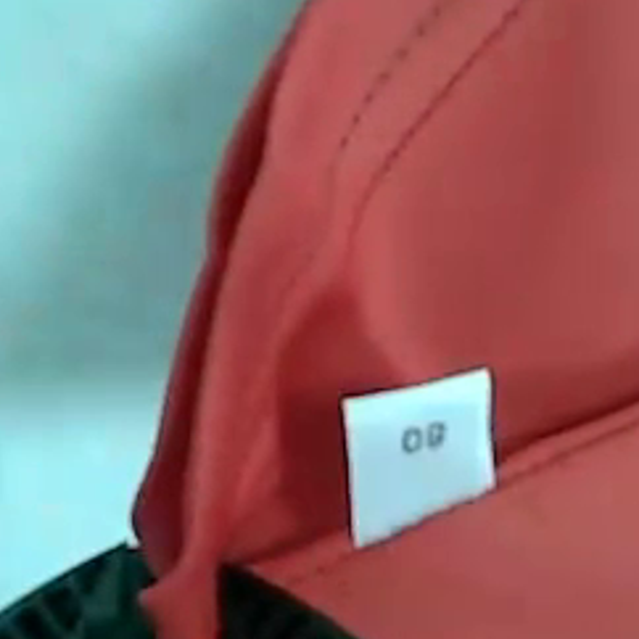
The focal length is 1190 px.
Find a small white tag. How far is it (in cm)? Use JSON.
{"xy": [415, 452], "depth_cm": 16.1}
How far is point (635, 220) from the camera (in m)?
0.152
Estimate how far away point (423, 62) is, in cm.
14.2
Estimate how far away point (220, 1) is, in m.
0.147
